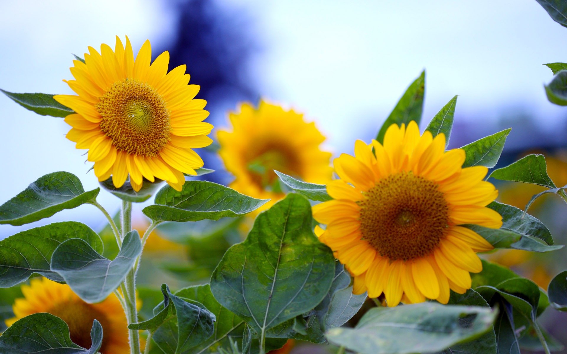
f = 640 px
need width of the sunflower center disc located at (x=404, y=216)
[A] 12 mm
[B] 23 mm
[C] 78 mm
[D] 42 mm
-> C
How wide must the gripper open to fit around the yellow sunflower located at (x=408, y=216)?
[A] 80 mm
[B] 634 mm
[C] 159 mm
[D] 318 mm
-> C
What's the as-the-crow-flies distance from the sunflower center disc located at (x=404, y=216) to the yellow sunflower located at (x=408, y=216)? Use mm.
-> 4 mm.
